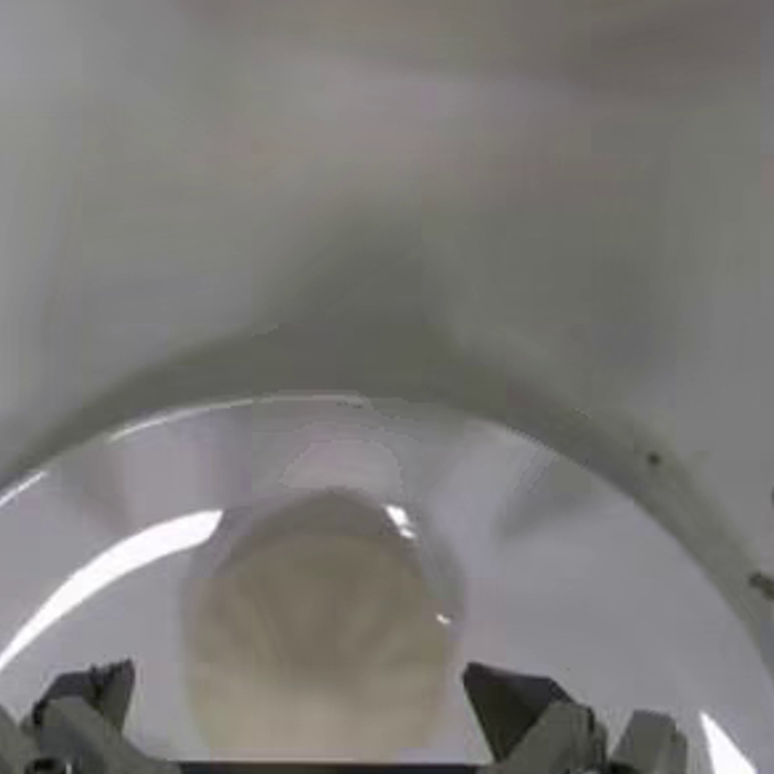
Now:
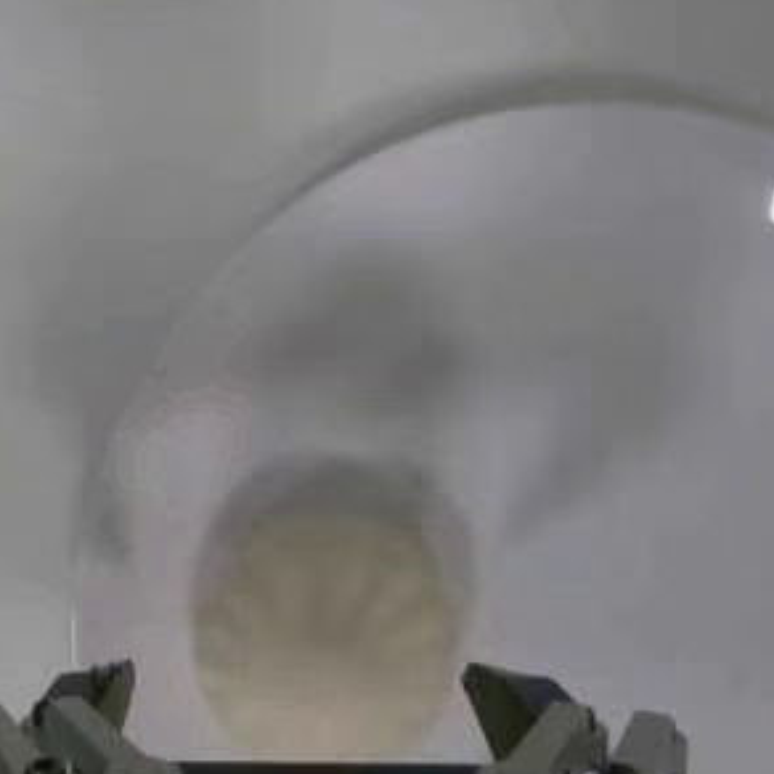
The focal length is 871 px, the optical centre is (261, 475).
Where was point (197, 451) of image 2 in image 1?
out of view
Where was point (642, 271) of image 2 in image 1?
[362, 529]
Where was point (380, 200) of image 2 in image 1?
[88, 475]
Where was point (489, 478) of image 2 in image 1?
[220, 730]
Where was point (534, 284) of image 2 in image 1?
[254, 544]
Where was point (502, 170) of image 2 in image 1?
[210, 442]
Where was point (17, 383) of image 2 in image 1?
out of view
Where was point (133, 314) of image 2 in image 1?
out of view
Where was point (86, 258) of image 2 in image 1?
out of view
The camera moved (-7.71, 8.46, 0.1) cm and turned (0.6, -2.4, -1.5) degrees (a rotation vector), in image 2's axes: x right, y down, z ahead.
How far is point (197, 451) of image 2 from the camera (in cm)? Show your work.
Same point in image 1: out of view, so can't triangulate
Estimated depth ~ 27.0 cm
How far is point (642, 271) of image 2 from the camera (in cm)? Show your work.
Same point in image 1: (362, 529)
Lens distortion: small
With the camera's turn undone = (362, 529) rotated by (-0.6, 2.4, 1.5) degrees = (398, 542)
Parallax in y = 542 - 271 = 271 px
Pixels from centre = 542 - 475 = 67 px
Depth = (focal length * move down - pixels from centre * move ahead) / parallax = (871 * 8.46 - 67 * 0.1) / 271 = (7368.66 - 6.7) / 271 = 7361.96 / 271 = 27.2 cm
